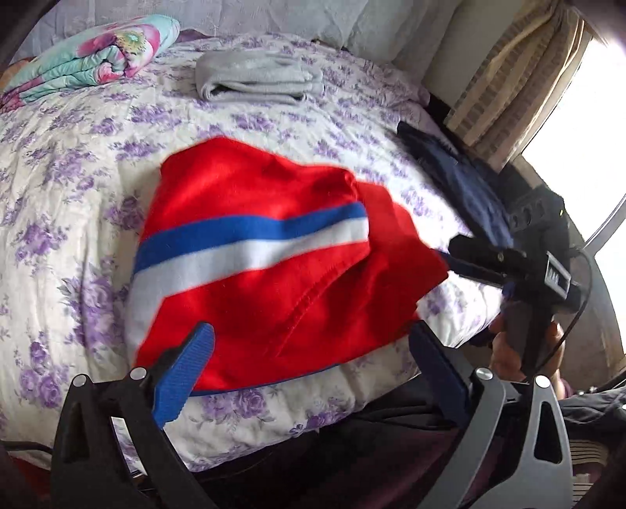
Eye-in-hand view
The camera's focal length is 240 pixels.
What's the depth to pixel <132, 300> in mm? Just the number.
111
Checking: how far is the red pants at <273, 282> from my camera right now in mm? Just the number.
138
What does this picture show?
Gripper jaws are in front of a red cloth item with blue and white stripes on a floral-sheeted bed, with other folded fabrics around it and a hand holding a black device at the right.
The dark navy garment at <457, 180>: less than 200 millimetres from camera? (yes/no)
No.
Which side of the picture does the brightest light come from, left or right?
Right
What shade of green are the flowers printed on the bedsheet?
They're purple, not green.
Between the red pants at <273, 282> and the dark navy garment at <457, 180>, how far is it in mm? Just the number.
471
